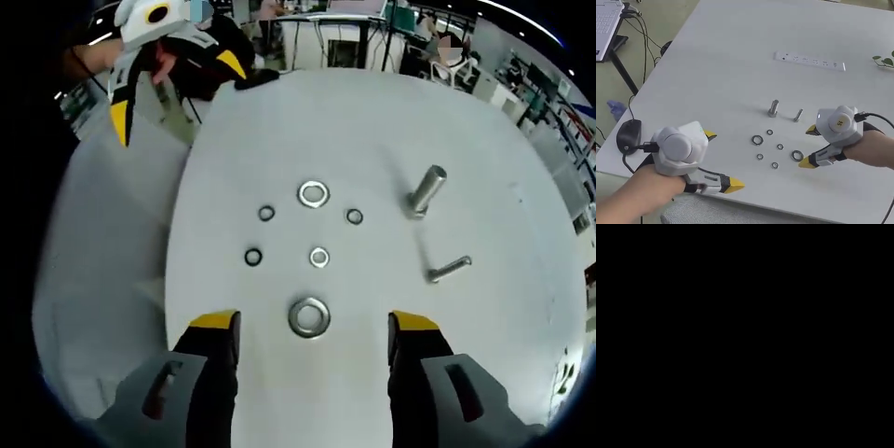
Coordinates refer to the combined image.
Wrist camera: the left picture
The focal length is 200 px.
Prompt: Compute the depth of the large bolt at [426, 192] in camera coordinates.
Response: 0.160 m

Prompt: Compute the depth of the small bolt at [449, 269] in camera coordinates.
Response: 0.131 m

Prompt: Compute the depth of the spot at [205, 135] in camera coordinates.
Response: 0.276 m

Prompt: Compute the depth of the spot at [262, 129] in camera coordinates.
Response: 0.269 m

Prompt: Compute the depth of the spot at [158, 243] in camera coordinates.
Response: 0.193 m

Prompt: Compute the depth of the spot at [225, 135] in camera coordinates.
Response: 0.269 m

